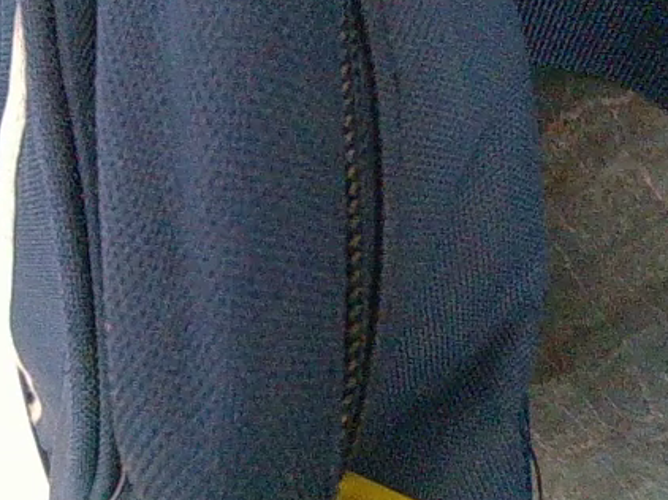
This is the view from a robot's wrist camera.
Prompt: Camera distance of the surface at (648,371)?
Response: 5.5 inches

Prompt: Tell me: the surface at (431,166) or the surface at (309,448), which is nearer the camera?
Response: The surface at (309,448)

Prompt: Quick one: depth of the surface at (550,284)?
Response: 5.9 inches

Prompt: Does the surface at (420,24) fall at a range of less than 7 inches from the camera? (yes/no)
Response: Yes

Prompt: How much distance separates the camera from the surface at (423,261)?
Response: 3.4 inches

